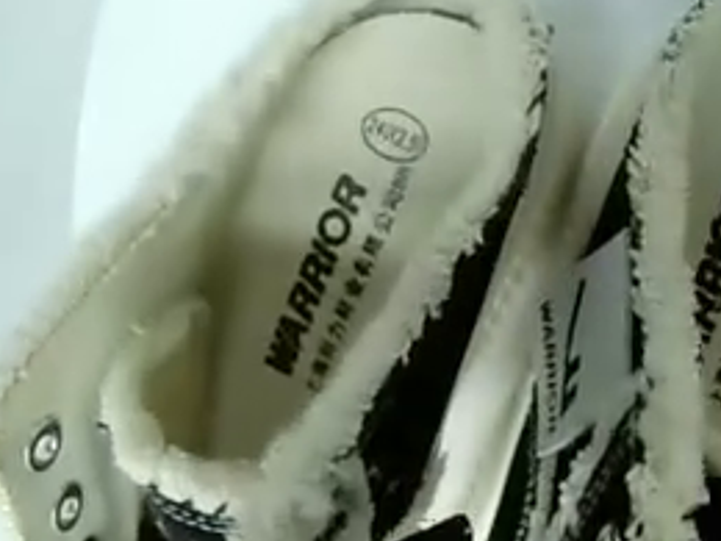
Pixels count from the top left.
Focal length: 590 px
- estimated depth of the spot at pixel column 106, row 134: 0.188 metres
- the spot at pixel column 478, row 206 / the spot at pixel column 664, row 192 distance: 0.036 metres
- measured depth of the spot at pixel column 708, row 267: 0.113 metres
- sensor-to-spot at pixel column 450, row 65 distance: 0.127 metres
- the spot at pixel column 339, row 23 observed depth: 0.138 metres
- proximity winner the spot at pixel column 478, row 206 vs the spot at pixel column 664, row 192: the spot at pixel column 664, row 192
